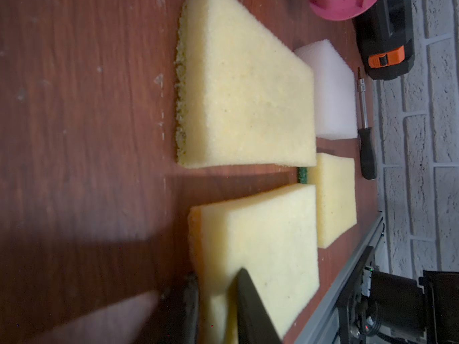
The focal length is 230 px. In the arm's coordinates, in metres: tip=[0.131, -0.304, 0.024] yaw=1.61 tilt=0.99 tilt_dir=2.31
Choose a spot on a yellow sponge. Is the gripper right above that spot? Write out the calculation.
Yellow sponge: at (269, 237)
Where the gripper would land: (207, 272)
Error right in the image ≈ 0.021 m
Error up in the image ≈ 0.012 m
Image right, in the arm's axes = (cos(yaw), sin(yaw)) = (cos(1.61), sin(1.61)) = (-0.039, 0.999)
Image up, in the arm's axes = (-sin(yaw), cos(yaw)) = (-0.999, -0.039)
Move = error right × image right + error up × image up = 0.021 × (-0.039, 0.999) + 0.012 × (-0.999, -0.039) = (-0.013, 0.021) m
Goal = tip + move = (0.131, -0.304) + (-0.013, 0.021) = (0.118, -0.283) m
Length of the move = √((-0.013)² + 0.021²) = 0.025 m
Lined up (within 0.02 m)? 0.025 ≥ 0.02, so no
